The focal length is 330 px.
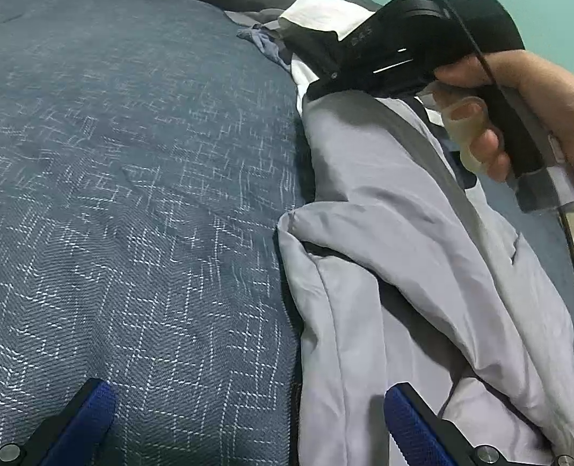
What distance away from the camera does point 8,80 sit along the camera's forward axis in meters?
0.168

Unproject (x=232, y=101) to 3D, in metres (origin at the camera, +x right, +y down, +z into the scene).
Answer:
(-0.044, -0.116, 0.271)

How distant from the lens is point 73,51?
23.6 cm

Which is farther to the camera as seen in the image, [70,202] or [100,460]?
[70,202]

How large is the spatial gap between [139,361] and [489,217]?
18.92 inches

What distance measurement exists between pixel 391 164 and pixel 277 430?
0.153 meters

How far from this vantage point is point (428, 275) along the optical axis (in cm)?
15.3

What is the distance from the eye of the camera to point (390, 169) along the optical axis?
18.3cm

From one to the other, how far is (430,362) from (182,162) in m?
0.176

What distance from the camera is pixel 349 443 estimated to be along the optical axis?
9.8 cm

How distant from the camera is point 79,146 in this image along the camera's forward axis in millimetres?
153

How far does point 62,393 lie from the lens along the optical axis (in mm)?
77

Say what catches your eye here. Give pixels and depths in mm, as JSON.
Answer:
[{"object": "blue patterned bedspread", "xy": [59, 186], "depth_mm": 129}, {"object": "light grey garment", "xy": [408, 252], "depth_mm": 156}]

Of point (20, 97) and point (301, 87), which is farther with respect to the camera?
point (301, 87)

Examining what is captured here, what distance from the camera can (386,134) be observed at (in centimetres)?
20.2

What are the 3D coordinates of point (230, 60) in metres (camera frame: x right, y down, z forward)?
(-0.061, -0.209, 0.356)

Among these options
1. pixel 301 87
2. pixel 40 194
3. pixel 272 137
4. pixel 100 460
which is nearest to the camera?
pixel 100 460

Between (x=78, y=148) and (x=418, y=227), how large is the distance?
7.31 inches
